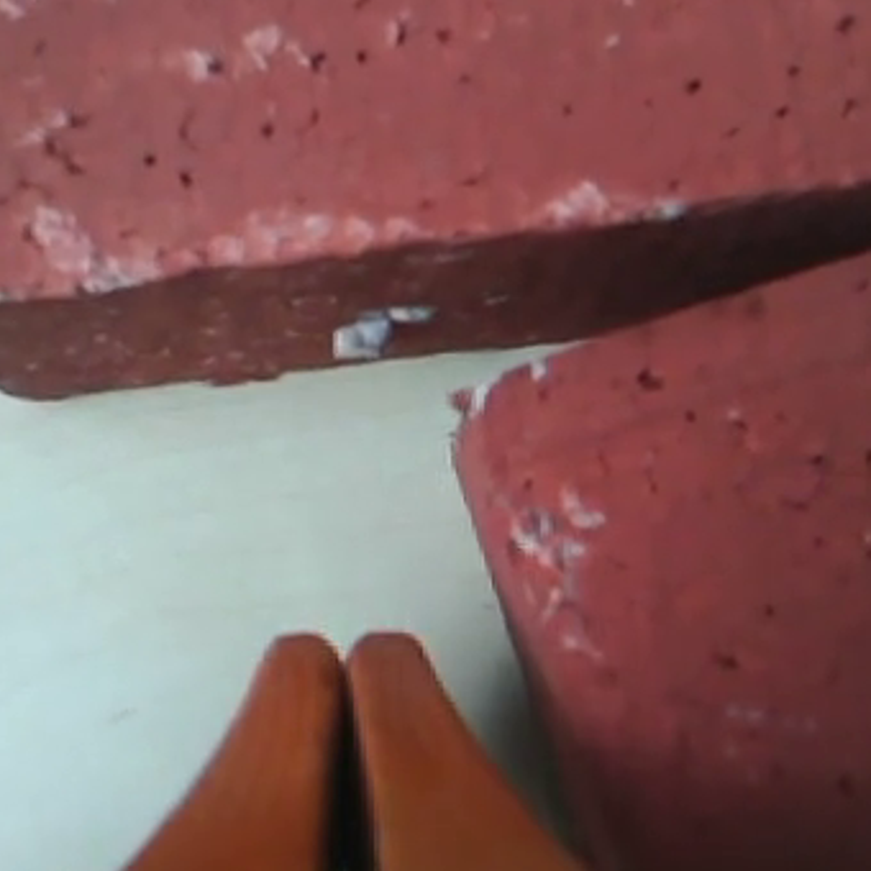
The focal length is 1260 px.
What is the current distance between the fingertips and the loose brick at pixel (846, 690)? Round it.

4cm

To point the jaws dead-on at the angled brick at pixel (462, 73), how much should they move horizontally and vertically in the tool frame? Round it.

Right by 1cm and up by 6cm

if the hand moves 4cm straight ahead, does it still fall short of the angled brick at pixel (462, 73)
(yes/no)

No

